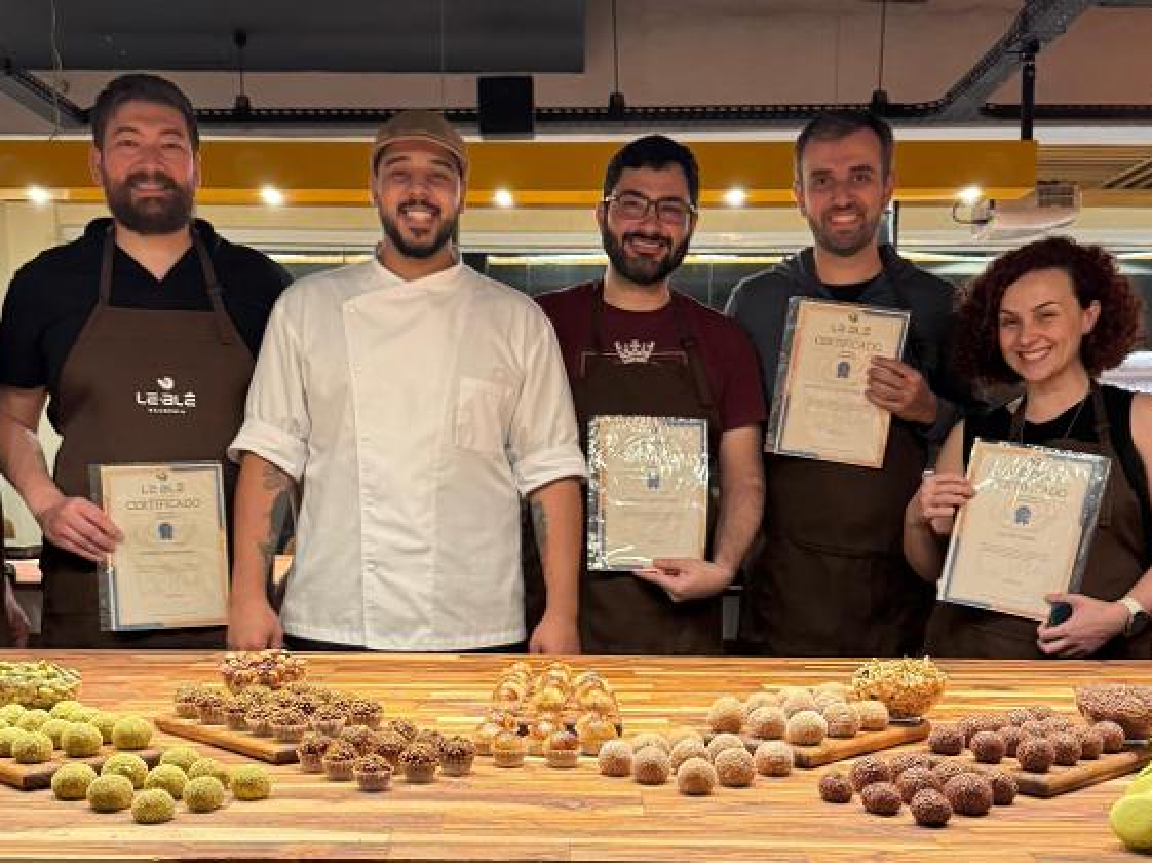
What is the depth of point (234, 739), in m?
1.819
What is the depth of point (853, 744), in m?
1.812
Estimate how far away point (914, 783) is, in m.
1.581
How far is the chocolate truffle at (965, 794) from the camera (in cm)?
156.3
